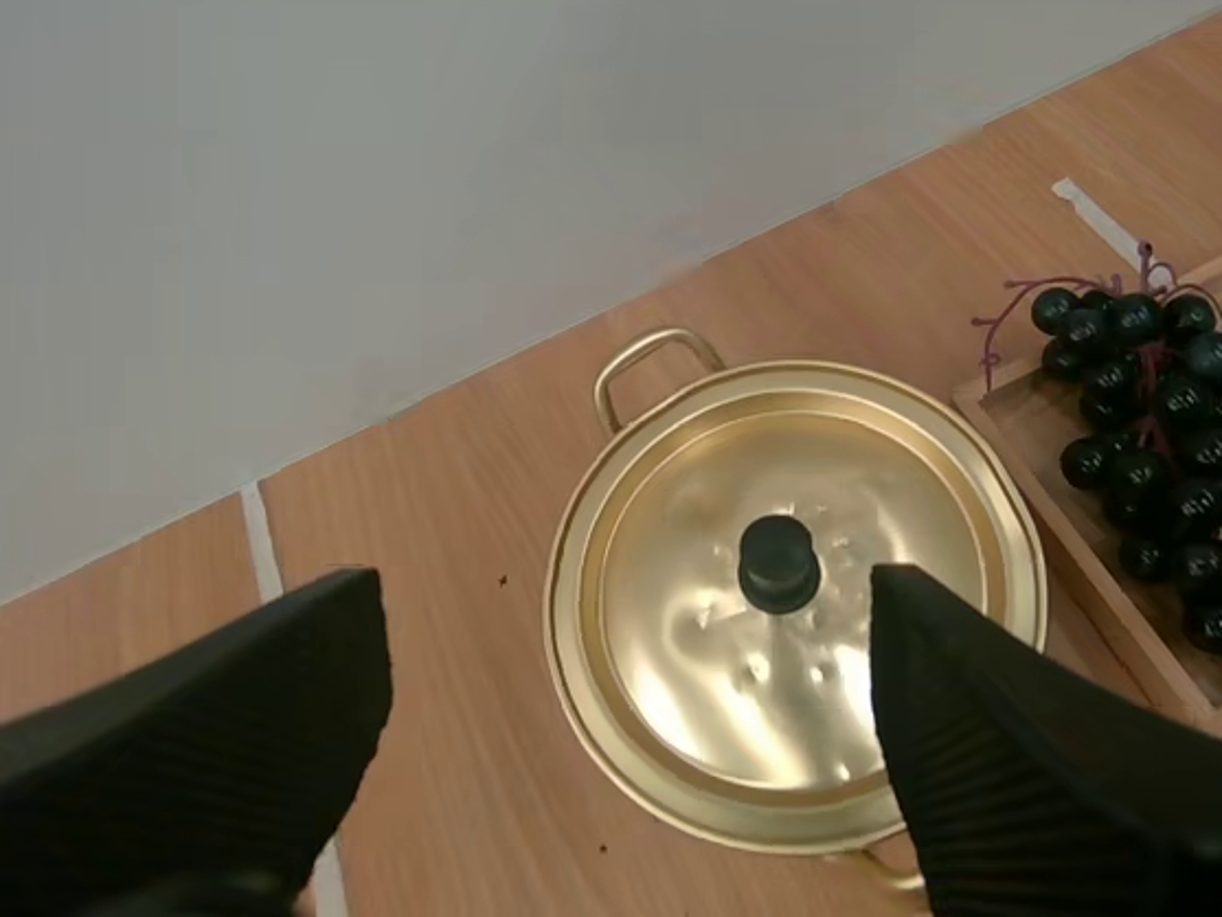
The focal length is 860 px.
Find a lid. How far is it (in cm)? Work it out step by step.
Pixel: (788, 602)
Opposite edges: (631, 792), (936, 402)
Span in pixels = sqrt((936 - 631)**2 + (792 - 402)**2) = 495 px
Actual span ~ 16.8 cm
Distance from the camera = focal length * actual span / span in pixels = 860 * 16.8 / 495 = 29.2 cm
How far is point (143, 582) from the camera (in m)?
0.418
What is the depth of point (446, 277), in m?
0.393
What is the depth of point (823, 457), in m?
0.313
